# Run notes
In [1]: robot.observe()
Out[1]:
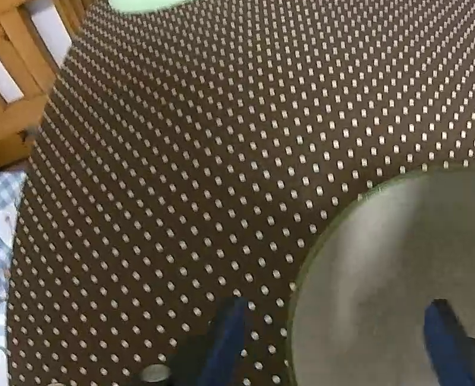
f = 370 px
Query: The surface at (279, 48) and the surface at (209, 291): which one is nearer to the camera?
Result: Looks like the surface at (209, 291).
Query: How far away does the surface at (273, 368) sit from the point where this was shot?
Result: Maybe 18.0 centimeters.
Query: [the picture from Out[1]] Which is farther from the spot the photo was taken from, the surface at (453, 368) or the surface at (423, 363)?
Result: The farther one is the surface at (423, 363).
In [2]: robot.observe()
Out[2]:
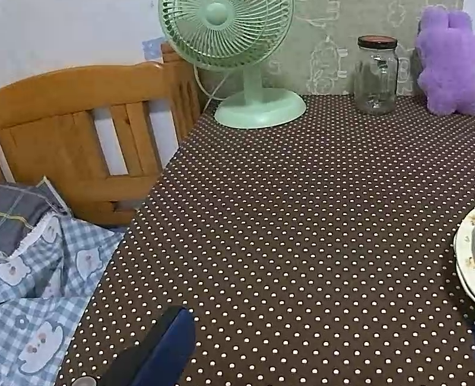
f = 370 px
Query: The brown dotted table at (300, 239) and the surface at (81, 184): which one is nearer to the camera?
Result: The brown dotted table at (300, 239), by the look of it.
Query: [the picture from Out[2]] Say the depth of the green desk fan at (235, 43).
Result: 51.7 centimeters from the camera.
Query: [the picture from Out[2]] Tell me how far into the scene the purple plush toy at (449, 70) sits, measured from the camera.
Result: Roughly 55.5 centimeters.
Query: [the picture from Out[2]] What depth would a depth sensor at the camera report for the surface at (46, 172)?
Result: It's about 96.0 centimeters away.
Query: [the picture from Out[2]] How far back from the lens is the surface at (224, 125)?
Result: Maybe 65.1 centimeters.
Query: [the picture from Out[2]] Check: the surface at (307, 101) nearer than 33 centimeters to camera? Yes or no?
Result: no
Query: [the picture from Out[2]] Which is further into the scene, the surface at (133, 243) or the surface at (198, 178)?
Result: The surface at (198, 178) is farther.
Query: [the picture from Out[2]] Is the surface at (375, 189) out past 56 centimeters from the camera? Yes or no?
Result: no
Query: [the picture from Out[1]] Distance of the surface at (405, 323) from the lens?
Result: Roughly 13.0 centimeters.
